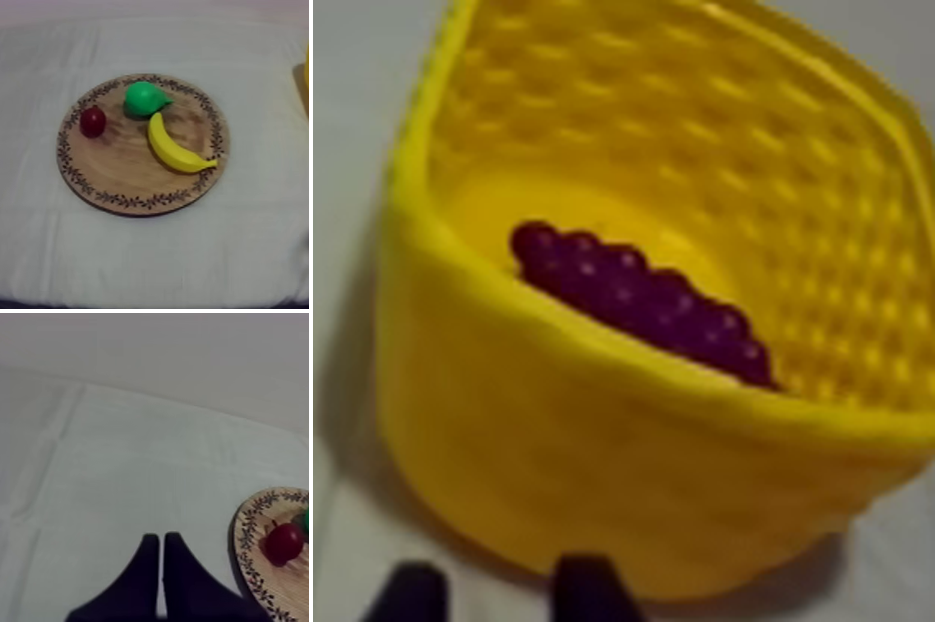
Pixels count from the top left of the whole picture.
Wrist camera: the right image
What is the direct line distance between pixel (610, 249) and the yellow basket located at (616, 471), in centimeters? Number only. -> 13.1
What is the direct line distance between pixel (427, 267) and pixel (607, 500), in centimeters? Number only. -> 7.8
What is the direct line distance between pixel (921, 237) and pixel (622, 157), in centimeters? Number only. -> 13.6
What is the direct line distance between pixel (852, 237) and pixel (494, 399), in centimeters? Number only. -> 19.4
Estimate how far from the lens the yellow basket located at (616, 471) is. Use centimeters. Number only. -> 28.4
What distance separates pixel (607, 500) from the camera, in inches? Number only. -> 11.6
